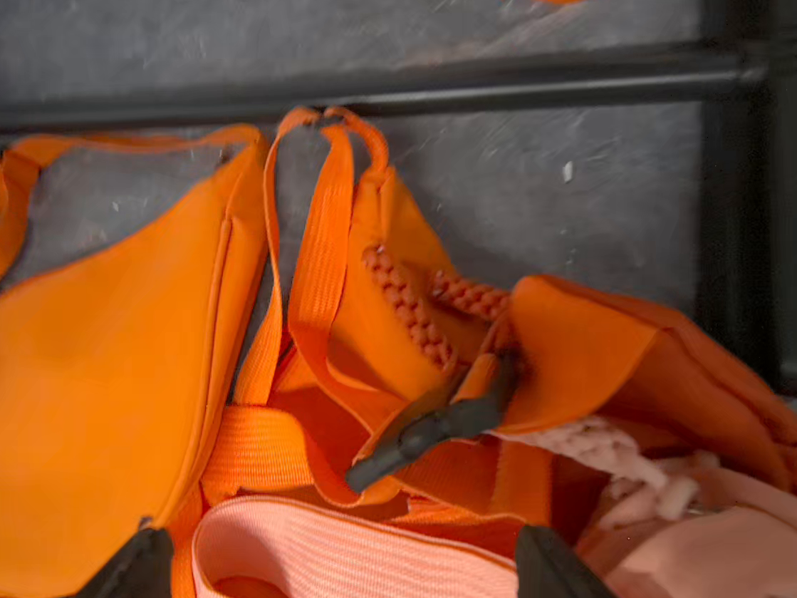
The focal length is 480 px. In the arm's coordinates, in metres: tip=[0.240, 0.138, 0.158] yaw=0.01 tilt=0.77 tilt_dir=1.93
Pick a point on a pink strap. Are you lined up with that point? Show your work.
Pink strap: at (404, 591)
Spot straight below the gripper: (417, 492)
Gap right in the image: about -0.009 m
Gap up in the image: about -0.035 m
Image right, in the arm's axes = (cos(yaw), sin(yaw)) = (cos(0.01), sin(0.01)) = (1.000, 0.010)
Image up, in the arm's axes = (-sin(yaw), cos(yaw)) = (-0.010, 1.000)
Move = gap right * image right + gap up * image up = -0.009 * (1.000, 0.010) + (-0.035) * (-0.010, 1.000) = (-0.009, -0.035) m
Goal = tip + move = (0.240, 0.138) + (-0.009, -0.035) = (0.231, 0.103) m
Length of the move = sqrt((-0.009)^2 + (-0.035)^2) = 0.036 m
Lined up (within 0.02 m)? 0.036 >= 0.02, so no
